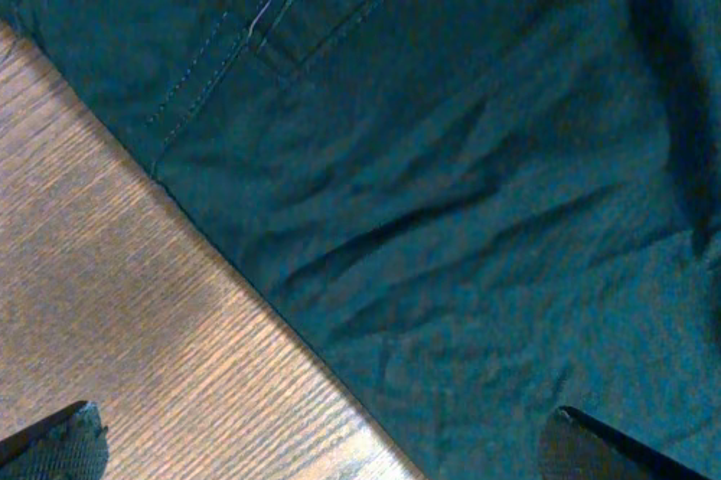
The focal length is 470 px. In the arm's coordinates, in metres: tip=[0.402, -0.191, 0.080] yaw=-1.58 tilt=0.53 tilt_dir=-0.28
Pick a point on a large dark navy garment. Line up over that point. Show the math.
Large dark navy garment: at (478, 173)
Where the gripper would land: (286, 364)
Error right in the image ≈ 0.084 m
Error up in the image ≈ 0.081 m
Image right, in the arm's axes = (cos(yaw), sin(yaw)) = (cos(-1.58), sin(-1.58)) = (-0.009, -1.000)
Image up, in the arm's axes = (-sin(yaw), cos(yaw)) = (1.000, -0.009)
Move = error right · image right + error up · image up = 0.084 · (-0.009, -1.000) + 0.081 · (1.000, -0.009) = (0.080, -0.085) m
Target = tip + move = (0.402, -0.191) + (0.080, -0.085) = (0.482, -0.276) m
Length of the move = √(0.080² + (-0.085)²) = 0.117 m
Lined up before moving (within 0.02 m)? 0.117 ≥ 0.02, so no
